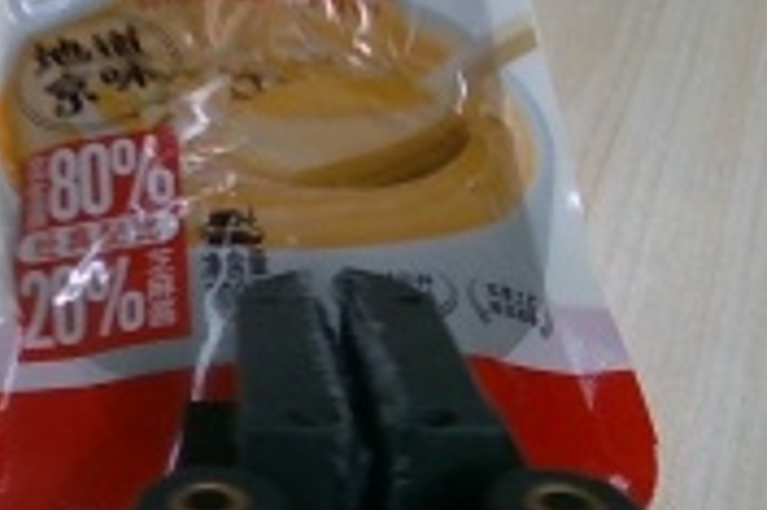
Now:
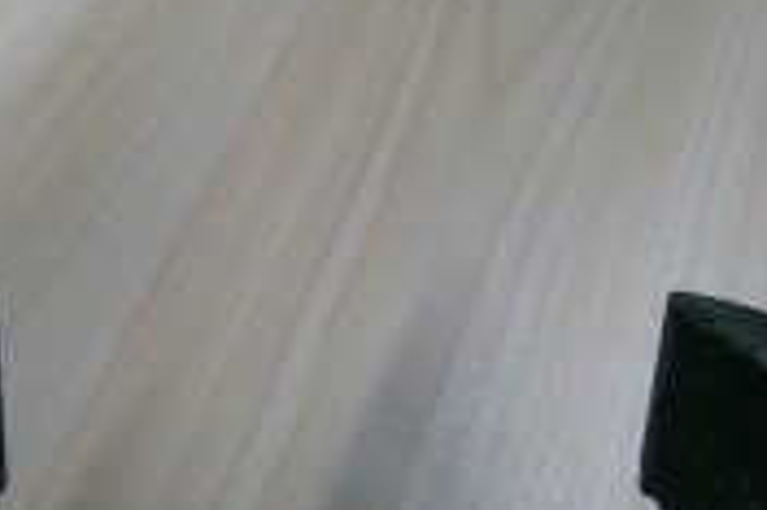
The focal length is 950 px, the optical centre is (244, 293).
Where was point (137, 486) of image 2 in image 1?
out of view
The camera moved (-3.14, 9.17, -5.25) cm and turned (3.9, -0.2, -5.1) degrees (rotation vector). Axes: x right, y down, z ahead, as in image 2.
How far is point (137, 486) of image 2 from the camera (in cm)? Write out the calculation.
Match in image 1: out of view, so can't triangulate
Depth ≈ 12.9 cm
